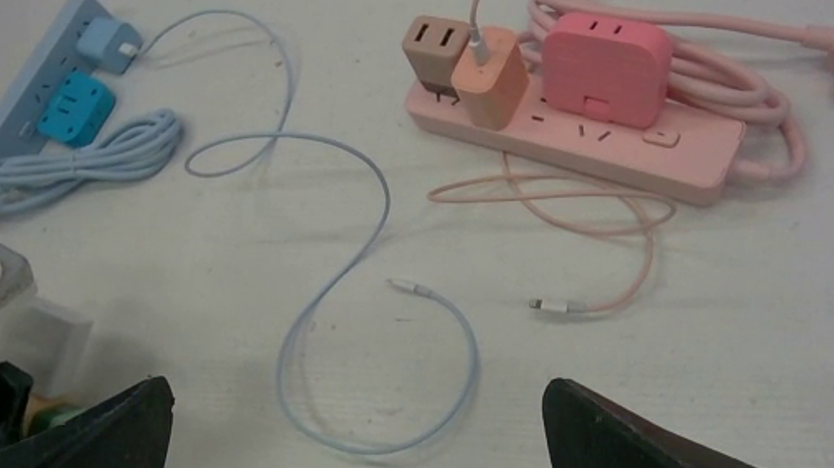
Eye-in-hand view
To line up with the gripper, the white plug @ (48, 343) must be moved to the right in this image.
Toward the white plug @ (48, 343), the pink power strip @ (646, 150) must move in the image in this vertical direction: down.
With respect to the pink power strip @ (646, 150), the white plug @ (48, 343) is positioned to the left in the frame.
